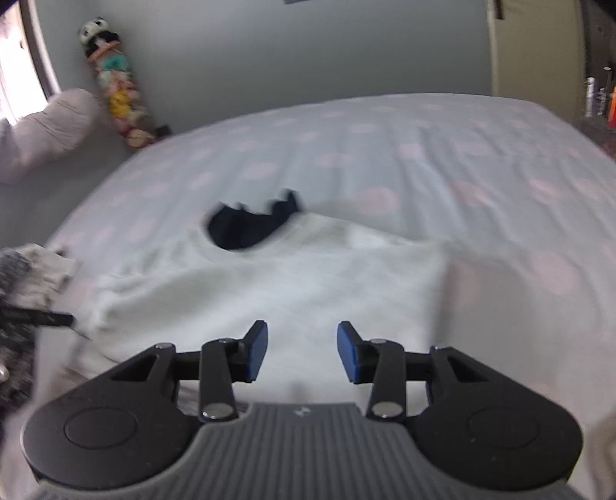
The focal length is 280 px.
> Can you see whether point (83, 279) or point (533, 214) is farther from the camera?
Point (83, 279) is more distant.
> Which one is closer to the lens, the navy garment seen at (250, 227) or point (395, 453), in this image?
Point (395, 453), it seems.
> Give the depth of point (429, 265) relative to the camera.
I'd say 11.0 inches.
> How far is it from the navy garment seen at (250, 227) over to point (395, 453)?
Roughly 14.9 inches.
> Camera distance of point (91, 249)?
About 20.6 inches.
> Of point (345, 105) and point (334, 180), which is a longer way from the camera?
Point (345, 105) is the more distant one.
